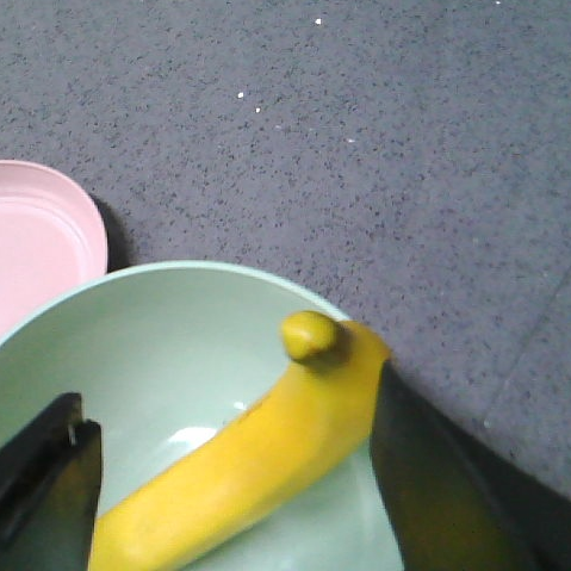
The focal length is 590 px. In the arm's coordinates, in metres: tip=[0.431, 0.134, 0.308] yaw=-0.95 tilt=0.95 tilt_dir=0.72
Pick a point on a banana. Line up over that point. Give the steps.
Banana: pixel (260, 458)
Where the gripper would land: (293, 561)
Gap right in the image ≈ -0.006 m
Gap up in the image ≈ 0.026 m
Image right, in the arm's axes = (cos(yaw), sin(yaw)) = (cos(-0.95), sin(-0.95)) = (0.582, -0.813)
Image up, in the arm's axes = (-sin(yaw), cos(yaw)) = (0.813, 0.582)
Move = gap right × image right + gap up × image up = -0.006 × (0.582, -0.813) + 0.026 × (0.813, 0.582) = (0.018, 0.020) m
Target = tip + move = (0.431, 0.134) + (0.018, 0.020) = (0.449, 0.154) m
Length of the move = √(0.018² + 0.020²) = 0.027 m
Lined up before moving (within 0.02 m)? 0.027 ≥ 0.02, so no
